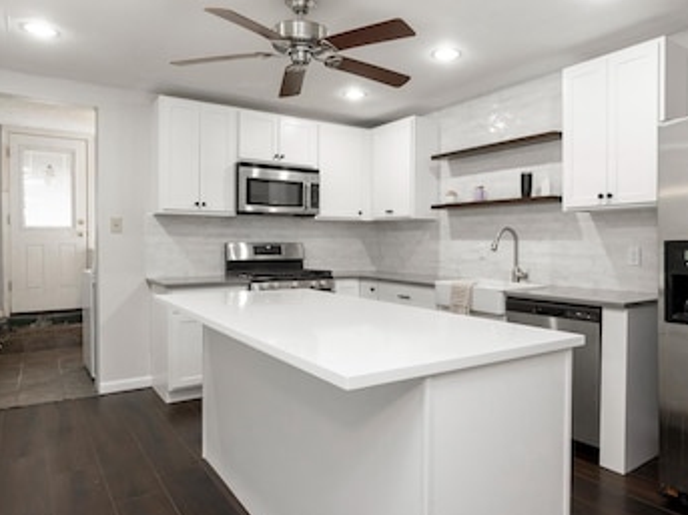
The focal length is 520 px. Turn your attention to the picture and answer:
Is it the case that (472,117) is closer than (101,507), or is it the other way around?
(101,507)

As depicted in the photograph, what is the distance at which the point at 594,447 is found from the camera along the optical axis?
2964mm

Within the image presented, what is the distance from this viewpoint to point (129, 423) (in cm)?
356

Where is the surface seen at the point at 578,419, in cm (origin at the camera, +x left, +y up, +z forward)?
(-139, -96, 300)

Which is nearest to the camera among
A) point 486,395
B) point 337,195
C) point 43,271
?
point 486,395

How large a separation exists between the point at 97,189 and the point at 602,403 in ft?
13.0

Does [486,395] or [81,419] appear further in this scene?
[81,419]

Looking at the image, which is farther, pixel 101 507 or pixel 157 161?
pixel 157 161

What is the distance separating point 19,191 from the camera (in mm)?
6583

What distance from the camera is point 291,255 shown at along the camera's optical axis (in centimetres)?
509

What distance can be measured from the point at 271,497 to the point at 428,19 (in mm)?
2583

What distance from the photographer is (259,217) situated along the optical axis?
5.00 metres

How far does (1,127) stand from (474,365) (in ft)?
22.9

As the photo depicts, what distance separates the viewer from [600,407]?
2.86 meters

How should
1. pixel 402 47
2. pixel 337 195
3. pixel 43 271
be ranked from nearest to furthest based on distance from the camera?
pixel 402 47, pixel 337 195, pixel 43 271

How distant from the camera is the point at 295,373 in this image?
1964 millimetres

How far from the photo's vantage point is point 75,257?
6927mm

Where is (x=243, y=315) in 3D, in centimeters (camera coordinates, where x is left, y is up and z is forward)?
(40, -23, 210)

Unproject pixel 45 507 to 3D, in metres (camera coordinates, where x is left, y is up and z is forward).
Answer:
(1.37, -1.16, 2.46)

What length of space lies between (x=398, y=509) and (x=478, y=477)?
241mm

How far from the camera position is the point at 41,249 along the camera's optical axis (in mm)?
6725

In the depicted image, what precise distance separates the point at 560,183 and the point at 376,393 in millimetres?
2770

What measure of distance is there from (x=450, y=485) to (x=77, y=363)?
484 cm
